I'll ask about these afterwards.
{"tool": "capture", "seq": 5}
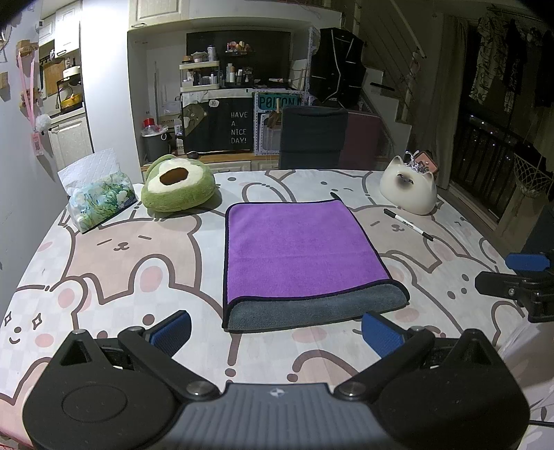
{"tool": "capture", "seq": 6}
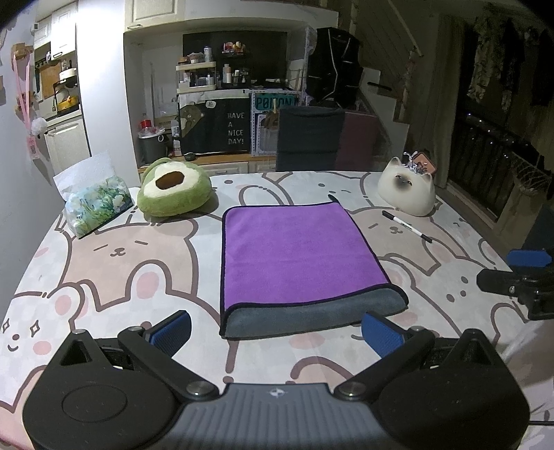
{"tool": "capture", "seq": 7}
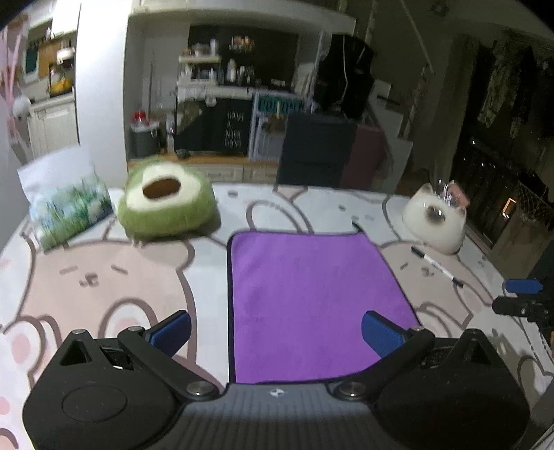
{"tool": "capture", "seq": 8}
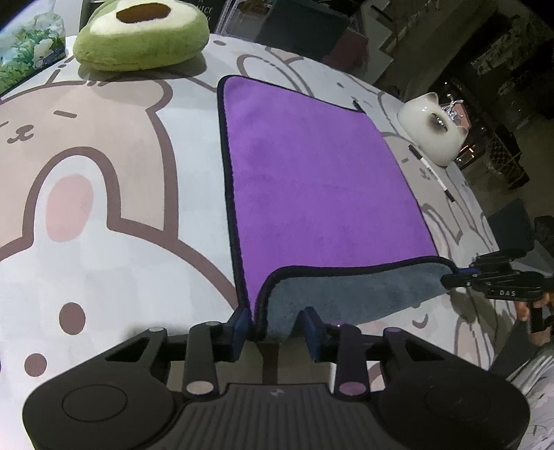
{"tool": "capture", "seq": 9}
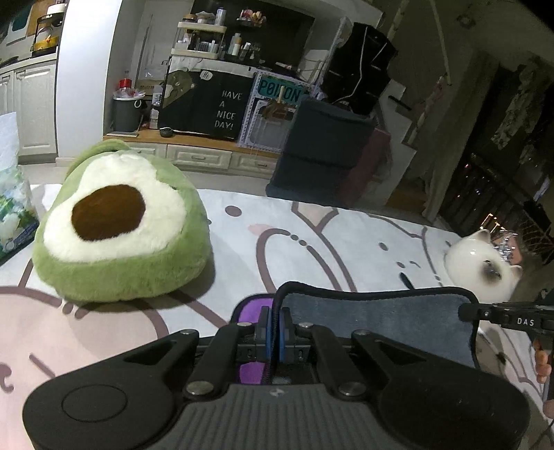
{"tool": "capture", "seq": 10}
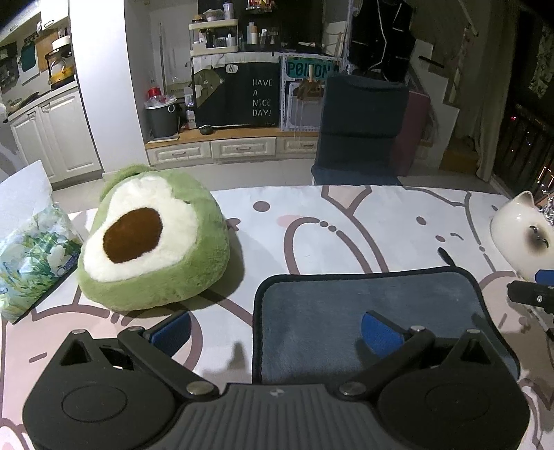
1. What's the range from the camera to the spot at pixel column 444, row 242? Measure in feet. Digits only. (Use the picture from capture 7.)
1.7
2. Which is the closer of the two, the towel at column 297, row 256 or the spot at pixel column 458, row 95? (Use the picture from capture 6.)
towel at column 297, row 256
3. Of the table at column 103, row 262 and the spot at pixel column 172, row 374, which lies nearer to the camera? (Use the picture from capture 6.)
spot at pixel column 172, row 374
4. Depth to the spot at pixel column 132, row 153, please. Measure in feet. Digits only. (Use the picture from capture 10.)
5.4
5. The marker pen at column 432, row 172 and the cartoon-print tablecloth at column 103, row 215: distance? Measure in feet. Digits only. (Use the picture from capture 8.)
1.8
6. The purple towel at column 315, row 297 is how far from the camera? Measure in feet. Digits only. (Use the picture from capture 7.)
1.2
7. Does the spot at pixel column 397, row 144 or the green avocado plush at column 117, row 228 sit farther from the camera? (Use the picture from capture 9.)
spot at pixel column 397, row 144
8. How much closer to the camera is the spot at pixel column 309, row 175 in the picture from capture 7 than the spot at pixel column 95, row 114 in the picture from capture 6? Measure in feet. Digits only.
0.7
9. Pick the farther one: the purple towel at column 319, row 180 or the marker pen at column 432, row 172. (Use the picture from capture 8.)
marker pen
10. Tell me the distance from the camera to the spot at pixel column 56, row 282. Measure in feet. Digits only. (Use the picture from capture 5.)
1.2
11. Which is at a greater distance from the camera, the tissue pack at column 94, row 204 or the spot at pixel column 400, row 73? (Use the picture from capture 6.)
spot at pixel column 400, row 73
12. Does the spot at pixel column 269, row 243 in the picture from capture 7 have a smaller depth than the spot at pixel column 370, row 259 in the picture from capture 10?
No.
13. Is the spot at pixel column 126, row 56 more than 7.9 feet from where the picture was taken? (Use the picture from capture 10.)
No.
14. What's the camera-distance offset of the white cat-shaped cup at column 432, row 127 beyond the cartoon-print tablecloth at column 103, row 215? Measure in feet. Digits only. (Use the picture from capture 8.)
0.9
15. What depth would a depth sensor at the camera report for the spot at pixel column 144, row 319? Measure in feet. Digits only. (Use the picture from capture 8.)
0.5
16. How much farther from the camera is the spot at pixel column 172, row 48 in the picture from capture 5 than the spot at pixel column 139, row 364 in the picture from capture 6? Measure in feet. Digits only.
5.2
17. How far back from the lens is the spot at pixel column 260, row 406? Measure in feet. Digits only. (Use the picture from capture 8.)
0.2
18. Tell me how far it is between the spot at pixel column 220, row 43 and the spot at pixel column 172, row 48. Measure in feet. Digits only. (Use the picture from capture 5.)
1.5
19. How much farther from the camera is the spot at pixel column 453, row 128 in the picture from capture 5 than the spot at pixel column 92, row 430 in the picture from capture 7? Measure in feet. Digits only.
7.2
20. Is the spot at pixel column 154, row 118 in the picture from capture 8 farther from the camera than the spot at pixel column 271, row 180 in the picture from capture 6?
No.
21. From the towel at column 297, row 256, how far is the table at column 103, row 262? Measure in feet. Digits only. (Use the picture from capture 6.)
1.3
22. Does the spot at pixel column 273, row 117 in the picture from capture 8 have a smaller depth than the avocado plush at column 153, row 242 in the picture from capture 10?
No.
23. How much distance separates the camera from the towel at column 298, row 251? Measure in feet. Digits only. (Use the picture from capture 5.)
1.6
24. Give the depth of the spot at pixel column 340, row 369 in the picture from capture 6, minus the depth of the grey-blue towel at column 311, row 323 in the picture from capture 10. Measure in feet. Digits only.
0.2
